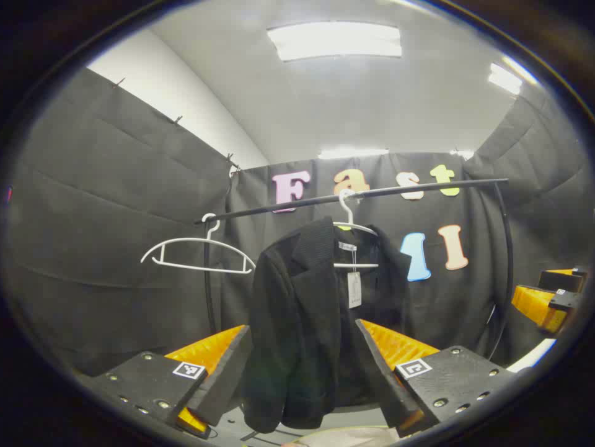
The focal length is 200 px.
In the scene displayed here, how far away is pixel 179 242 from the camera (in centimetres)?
97.0

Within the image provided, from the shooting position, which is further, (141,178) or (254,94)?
(254,94)

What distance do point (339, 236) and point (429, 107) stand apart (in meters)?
2.37

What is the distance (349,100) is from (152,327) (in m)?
2.82

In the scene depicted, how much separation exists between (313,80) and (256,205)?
1736mm

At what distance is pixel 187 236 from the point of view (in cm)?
103.5

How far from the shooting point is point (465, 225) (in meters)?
0.82

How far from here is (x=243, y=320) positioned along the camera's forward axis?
0.98 meters

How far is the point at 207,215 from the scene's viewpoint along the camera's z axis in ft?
2.06

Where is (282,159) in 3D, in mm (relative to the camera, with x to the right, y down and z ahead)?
(-260, -1224, 3202)

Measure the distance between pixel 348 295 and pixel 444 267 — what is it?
741mm

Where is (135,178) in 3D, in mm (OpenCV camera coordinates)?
(-834, -265, 741)

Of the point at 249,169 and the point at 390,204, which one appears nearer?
the point at 390,204

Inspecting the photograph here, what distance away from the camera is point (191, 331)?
82.6 centimetres

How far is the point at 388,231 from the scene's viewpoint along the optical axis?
3.349 ft

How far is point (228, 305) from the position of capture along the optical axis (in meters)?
1.04

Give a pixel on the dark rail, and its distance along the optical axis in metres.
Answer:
(355, 196), 0.468 metres

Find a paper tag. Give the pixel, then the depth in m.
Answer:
(354, 288), 0.445 m

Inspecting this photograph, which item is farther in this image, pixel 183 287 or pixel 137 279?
pixel 183 287

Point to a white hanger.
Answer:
(350, 223)
